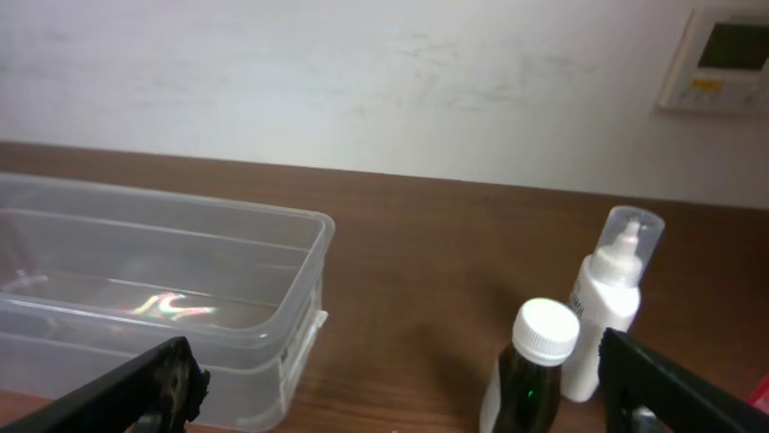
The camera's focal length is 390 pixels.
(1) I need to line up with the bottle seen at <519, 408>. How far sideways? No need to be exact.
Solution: right by 0.07m
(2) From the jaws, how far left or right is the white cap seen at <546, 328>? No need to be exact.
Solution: right by 0.08m
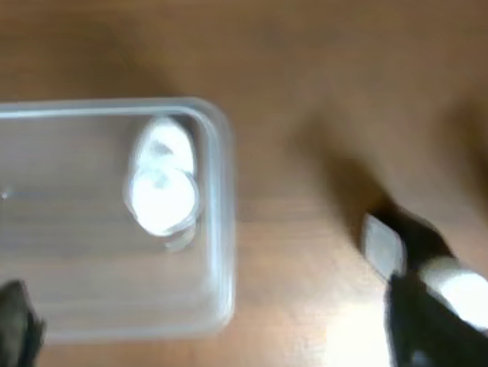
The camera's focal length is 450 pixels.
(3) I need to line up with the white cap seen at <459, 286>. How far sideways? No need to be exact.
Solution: right by 0.15m
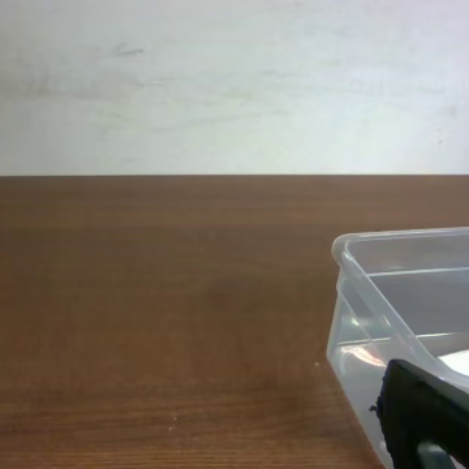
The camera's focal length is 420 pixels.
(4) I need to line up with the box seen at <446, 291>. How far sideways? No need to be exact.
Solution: right by 0.22m
